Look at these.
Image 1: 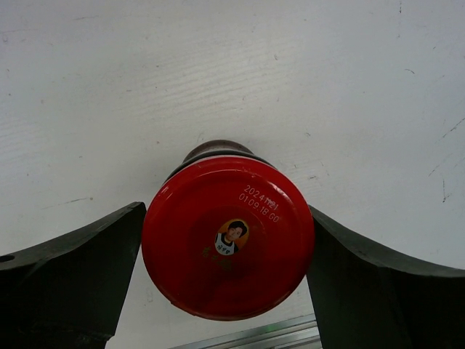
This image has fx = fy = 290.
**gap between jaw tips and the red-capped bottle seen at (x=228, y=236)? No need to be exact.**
45mm

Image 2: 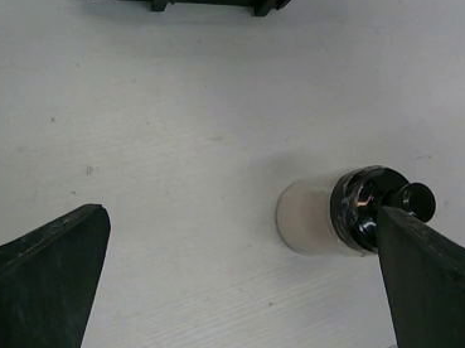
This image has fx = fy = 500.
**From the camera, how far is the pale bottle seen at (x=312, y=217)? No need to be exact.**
356mm

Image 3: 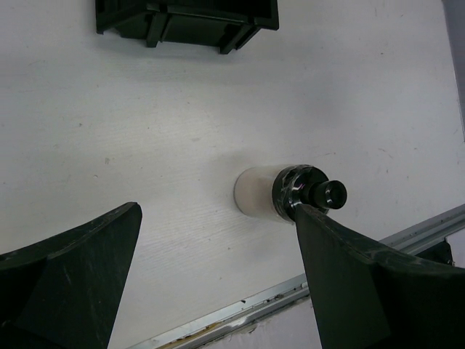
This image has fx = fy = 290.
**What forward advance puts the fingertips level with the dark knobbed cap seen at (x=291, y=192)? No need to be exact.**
74mm

